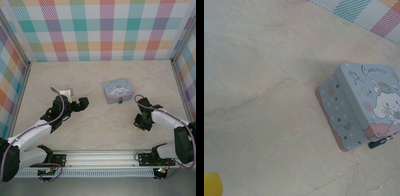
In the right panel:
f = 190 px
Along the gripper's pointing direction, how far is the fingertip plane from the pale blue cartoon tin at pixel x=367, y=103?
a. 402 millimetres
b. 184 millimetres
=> b
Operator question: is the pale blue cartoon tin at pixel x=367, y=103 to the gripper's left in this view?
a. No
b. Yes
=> a
